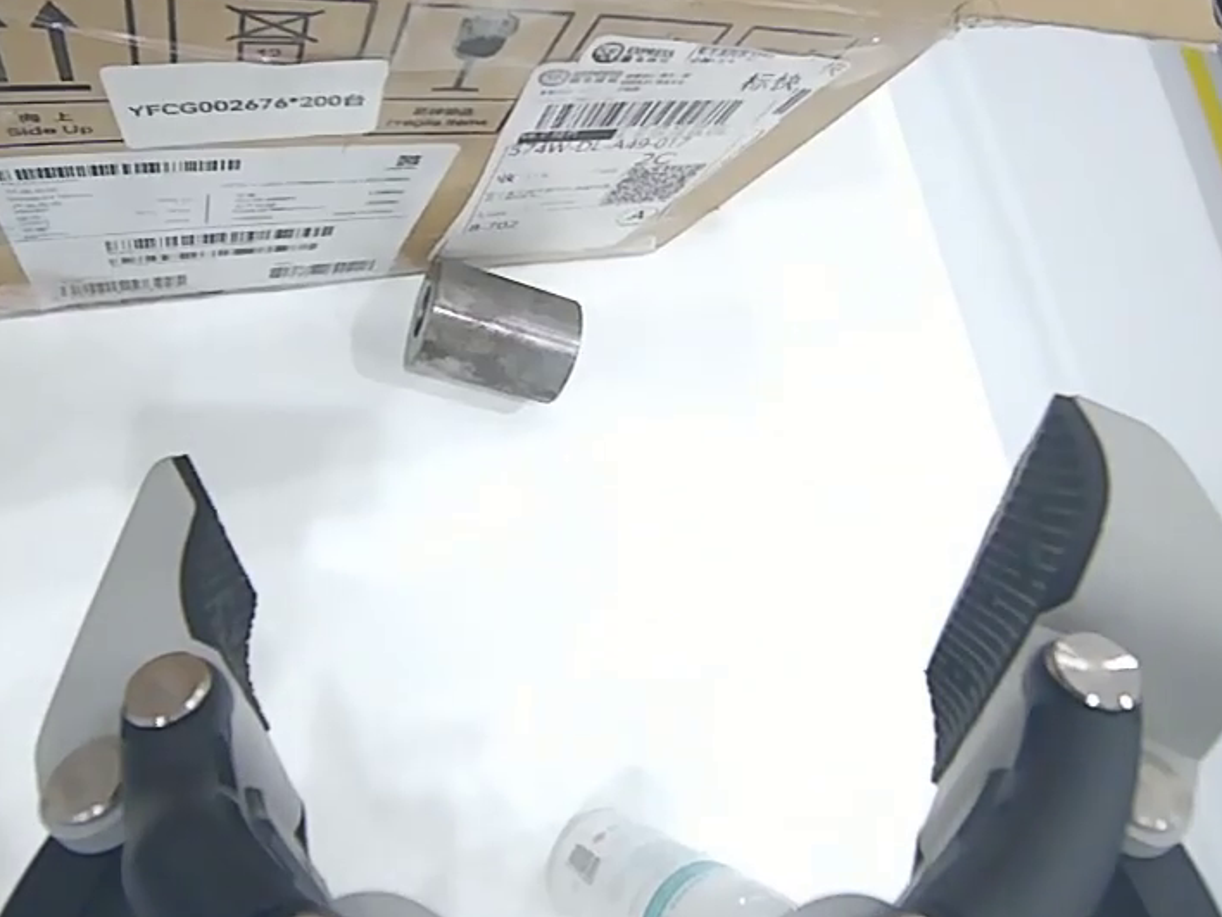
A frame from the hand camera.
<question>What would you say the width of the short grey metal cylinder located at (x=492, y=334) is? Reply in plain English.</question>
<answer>Around 1.5in across.</answer>
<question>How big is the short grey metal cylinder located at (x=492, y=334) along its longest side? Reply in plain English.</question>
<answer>Roughly 2.1in.</answer>
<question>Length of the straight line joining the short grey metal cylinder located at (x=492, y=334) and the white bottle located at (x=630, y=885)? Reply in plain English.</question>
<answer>Roughly 6.6in.</answer>
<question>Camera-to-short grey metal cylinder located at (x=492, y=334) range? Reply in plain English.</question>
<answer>10.5in.</answer>
